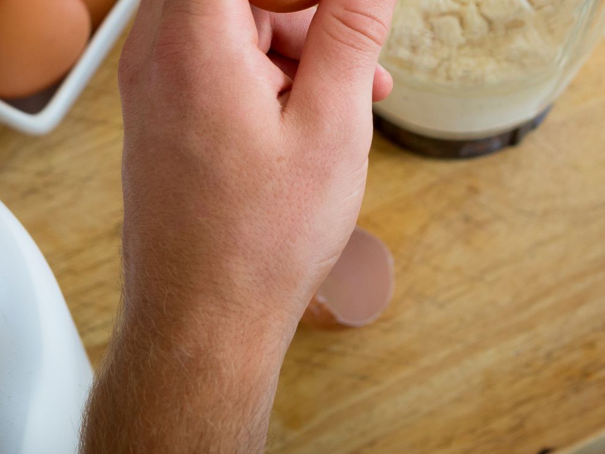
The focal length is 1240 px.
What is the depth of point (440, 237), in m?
0.505
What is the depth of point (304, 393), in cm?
48.0
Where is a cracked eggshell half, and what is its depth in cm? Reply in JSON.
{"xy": [354, 285], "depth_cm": 48.4}
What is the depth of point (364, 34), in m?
0.364
